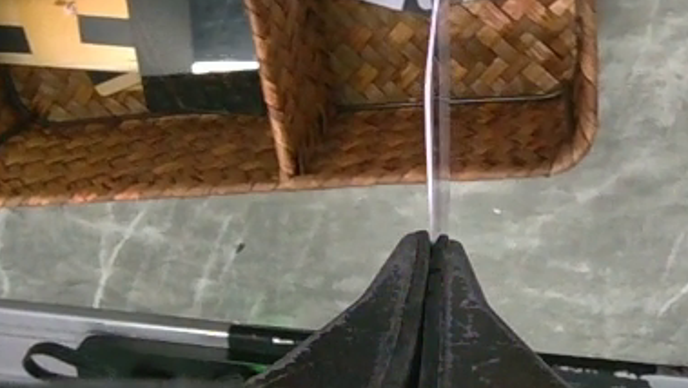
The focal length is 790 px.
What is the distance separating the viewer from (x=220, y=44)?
0.344m

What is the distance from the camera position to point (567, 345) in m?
0.392

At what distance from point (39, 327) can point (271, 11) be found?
26.0 centimetres

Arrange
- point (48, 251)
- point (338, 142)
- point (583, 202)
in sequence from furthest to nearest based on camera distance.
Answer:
point (48, 251)
point (583, 202)
point (338, 142)

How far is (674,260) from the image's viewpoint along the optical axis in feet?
1.168

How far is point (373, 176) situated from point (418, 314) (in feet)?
0.589

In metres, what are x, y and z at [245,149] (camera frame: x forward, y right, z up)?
(0.329, -0.039, 0.018)

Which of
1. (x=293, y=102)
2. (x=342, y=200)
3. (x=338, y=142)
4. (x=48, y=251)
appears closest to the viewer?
(x=293, y=102)

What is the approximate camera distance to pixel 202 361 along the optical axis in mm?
434

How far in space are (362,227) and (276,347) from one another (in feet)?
0.298

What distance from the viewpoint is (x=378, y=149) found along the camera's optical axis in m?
0.307

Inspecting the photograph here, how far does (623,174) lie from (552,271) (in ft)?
0.200

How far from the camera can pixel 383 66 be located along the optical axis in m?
0.340

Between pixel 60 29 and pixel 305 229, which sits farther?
pixel 305 229

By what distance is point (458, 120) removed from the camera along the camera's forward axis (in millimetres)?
322

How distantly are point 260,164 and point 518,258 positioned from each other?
138 mm

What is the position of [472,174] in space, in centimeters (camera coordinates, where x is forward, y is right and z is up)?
(26.9, 4.5, 0.7)

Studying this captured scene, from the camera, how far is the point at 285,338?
0.426 metres

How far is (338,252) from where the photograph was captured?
1.292 ft

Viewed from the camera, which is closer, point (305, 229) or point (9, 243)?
point (305, 229)

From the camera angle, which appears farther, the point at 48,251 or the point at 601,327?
the point at 48,251

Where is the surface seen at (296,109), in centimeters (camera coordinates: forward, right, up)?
(29.9, -1.7, 3.2)

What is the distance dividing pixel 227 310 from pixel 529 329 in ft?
0.514
